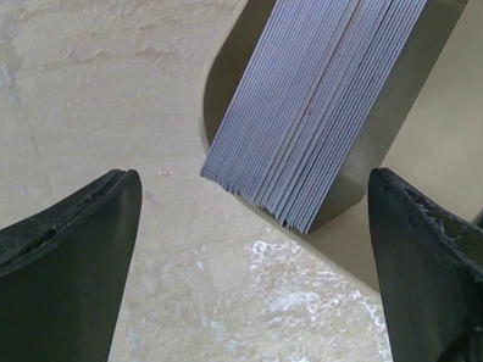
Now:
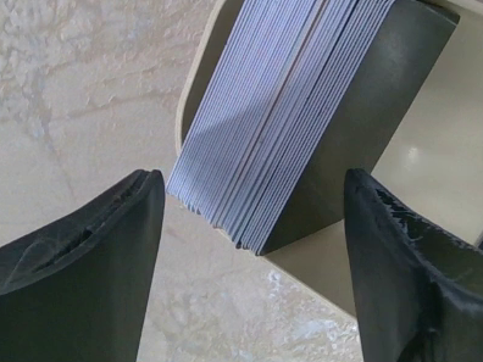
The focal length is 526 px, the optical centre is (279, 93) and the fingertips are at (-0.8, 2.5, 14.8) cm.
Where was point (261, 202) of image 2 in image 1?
[308, 179]
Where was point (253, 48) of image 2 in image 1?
[299, 18]
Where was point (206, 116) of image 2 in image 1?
[252, 81]
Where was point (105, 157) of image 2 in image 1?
[82, 115]
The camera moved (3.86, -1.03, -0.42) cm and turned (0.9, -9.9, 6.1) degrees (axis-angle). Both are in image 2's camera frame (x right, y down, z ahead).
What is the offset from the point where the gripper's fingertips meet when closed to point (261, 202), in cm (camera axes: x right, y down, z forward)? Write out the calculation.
In image 1: (308, 179)
Lens distortion: small
Without the rotation = (308, 179) rotated by (-0.9, 9.9, -6.1) degrees = (411, 181)
Parallax in x = 411 - 261 = 150 px
Pixels from centre = 411 - 279 = 132 px
Depth = (focal length × move right - pixels from centre × move ahead) / parallax = (526 × 3.86 - 132 × (-0.42)) / 150 = (2030.36 - (-55.44)) / 150 = 2085.8 / 150 = 13.9 cm
Right of the camera = (x - centre x) × depth / focal length = (261 - 279) × 13.9 / 526 = -0.5 cm
Down from the camera = (y - centre y) × depth / focal length = (202 - 93) × 13.9 / 526 = 2.9 cm
From the fingertips = (right, down, depth) - fingertips = (-0.5, 2.9, 13.9) - (-0.8, 2.5, 14.8) = (0.3, 0.4, -0.9) cm
If I closed now, would that point be between the fingertips? yes
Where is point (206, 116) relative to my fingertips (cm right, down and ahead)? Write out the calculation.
In image 1: (252, 81)
Lens distortion: small
Without the rotation = (252, 81) rotated by (-0.9, 9.9, -6.1) degrees = (342, 87)
Parallax in x = 342 - 206 = 136 px
Pixels from centre = 342 - 279 = 63 px
Depth = (focal length × move right - pixels from centre × move ahead) / parallax = (526 × 3.86 - 63 × (-0.42)) / 136 = (2030.36 - (-26.46)) / 136 = 2056.82 / 136 = 15.1 cm
Right of the camera = (x - centre x) × depth / focal length = (206 - 279) × 15.1 / 526 = -2.1 cm
Down from the camera = (y - centre y) × depth / focal length = (116 - 93) × 15.1 / 526 = 0.7 cm
From the fingertips = (right, down, depth) - fingertips = (-2.1, 0.7, 15.1) - (-0.8, 2.5, 14.8) = (-1.3, -1.8, 0.3) cm
If I closed now, would that point be between the fingertips? no
